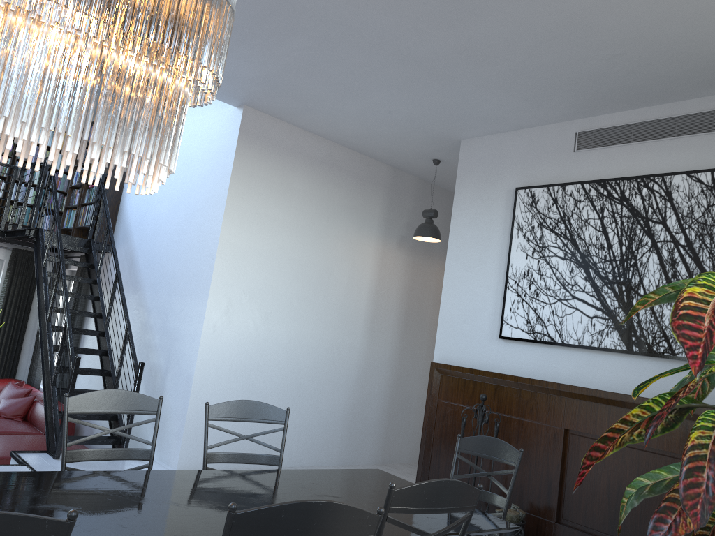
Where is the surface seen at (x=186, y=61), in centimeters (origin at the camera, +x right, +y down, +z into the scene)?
(-53, -56, 190)

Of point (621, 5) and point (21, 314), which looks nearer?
point (621, 5)

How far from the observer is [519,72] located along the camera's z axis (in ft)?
14.2

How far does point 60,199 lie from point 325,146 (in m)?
4.55

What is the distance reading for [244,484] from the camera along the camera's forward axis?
7.97 feet

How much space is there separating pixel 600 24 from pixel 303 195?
338 cm

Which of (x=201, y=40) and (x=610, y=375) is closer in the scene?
(x=201, y=40)

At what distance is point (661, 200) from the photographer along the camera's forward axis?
4.31 m

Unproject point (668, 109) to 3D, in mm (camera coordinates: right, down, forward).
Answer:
(2236, -963, 4447)

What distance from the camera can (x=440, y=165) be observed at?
6766 millimetres

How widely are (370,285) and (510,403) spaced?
238cm

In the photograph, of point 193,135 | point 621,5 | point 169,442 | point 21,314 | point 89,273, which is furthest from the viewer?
point 21,314

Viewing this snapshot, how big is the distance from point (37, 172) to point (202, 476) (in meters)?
7.49

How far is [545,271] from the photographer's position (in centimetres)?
486

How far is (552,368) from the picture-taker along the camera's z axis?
468 centimetres

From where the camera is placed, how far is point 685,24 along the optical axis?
11.3 feet

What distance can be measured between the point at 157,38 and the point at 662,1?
8.96ft

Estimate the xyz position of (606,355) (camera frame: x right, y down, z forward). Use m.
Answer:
(1.77, 0.80, 4.40)

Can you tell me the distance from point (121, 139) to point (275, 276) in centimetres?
419

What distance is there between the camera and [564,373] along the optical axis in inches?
181

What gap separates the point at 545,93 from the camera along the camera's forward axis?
4599mm

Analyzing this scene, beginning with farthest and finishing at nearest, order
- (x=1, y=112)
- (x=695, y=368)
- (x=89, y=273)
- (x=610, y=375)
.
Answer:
1. (x=89, y=273)
2. (x=610, y=375)
3. (x=695, y=368)
4. (x=1, y=112)

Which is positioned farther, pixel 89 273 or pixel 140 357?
pixel 89 273
